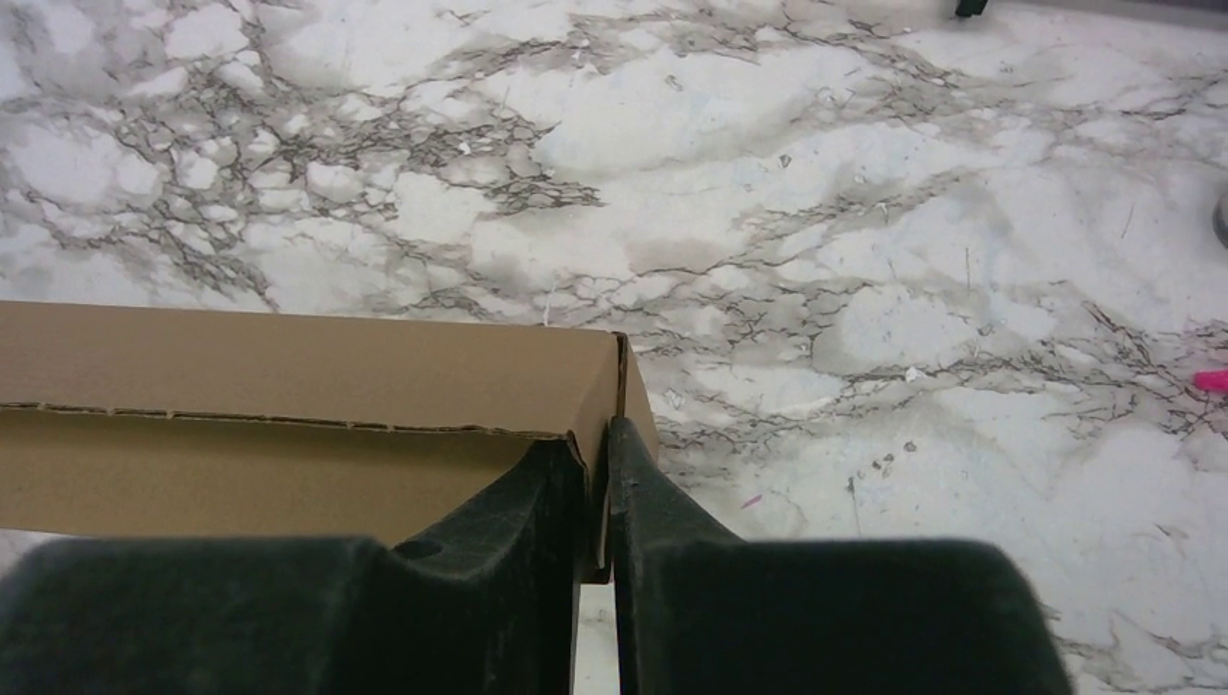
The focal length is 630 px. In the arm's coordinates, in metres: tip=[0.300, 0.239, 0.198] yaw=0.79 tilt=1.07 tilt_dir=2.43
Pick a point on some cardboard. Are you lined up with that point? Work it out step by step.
Cardboard: pixel (206, 452)
Spot straight below the gripper: (659, 455)
Error right in the image ≈ -0.109 m
Error up in the image ≈ -0.004 m
Image right, in the arm's axes = (cos(yaw), sin(yaw)) = (cos(0.79), sin(0.79)) = (0.704, 0.710)
Image up, in the arm's axes = (-sin(yaw), cos(yaw)) = (-0.710, 0.704)
Move = error right × image right + error up × image up = -0.109 × (0.704, 0.710) + (-0.004) × (-0.710, 0.704) = (-0.074, -0.080) m
New position = tip + move = (0.300, 0.239) + (-0.074, -0.080) = (0.226, 0.159) m
Distance to move = √((-0.074)² + (-0.080)²) = 0.109 m
Lined up (within 0.02 m)? 0.109 ≥ 0.02, so no
